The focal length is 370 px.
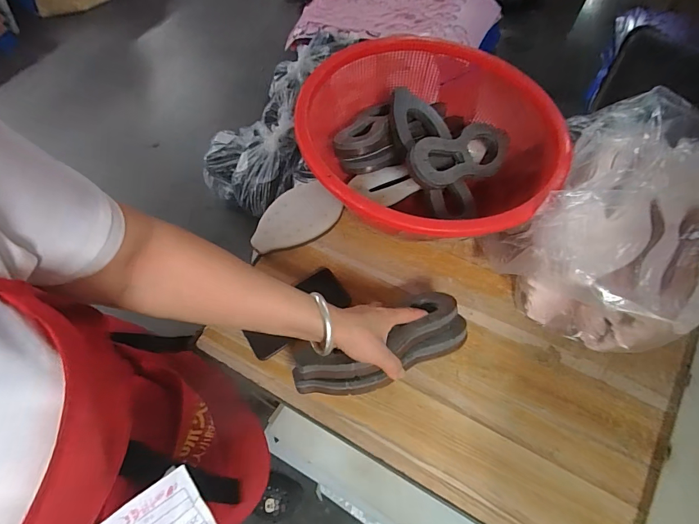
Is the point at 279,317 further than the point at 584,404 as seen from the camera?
No

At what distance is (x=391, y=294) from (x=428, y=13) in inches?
67.83

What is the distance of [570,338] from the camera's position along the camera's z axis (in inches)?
20.50

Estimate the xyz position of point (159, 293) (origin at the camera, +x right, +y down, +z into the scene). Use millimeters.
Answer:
(-170, 28, 335)

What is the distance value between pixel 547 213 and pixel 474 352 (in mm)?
208

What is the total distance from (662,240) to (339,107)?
510mm

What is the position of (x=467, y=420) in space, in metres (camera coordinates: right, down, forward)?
(0.152, 0.205, 0.483)

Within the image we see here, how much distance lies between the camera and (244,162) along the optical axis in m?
1.34

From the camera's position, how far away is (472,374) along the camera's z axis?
20.09 inches

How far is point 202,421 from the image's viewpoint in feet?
1.65

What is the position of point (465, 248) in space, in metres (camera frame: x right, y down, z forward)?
(0.186, -0.021, 0.602)

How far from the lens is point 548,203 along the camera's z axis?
468 millimetres

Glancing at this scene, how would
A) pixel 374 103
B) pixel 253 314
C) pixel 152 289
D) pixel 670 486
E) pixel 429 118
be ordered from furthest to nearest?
pixel 374 103, pixel 429 118, pixel 670 486, pixel 253 314, pixel 152 289

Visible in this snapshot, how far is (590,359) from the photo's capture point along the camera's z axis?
0.51 m

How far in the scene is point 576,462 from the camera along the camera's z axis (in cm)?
45.0

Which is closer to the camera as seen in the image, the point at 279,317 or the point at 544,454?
the point at 279,317

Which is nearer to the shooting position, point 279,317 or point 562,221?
point 279,317

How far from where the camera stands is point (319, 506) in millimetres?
1014

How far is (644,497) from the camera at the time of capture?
1.396 ft

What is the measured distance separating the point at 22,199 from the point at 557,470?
56.8cm

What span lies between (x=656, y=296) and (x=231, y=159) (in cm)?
129.7

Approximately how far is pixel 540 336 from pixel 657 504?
21.4 cm

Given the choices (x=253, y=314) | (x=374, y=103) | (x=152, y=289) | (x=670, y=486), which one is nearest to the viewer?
(x=152, y=289)
